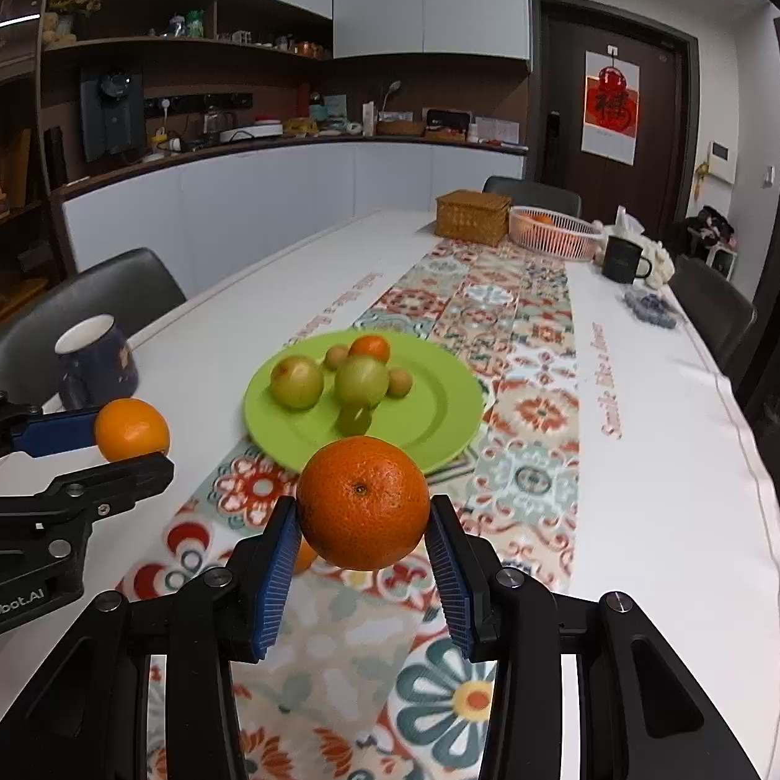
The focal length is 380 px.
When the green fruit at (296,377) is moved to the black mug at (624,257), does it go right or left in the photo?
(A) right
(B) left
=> A
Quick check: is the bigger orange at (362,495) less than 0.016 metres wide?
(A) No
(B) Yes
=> A
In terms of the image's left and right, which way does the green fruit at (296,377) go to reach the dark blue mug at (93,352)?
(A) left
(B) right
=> A
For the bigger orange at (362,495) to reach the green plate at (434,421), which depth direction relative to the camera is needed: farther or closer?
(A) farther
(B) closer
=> A
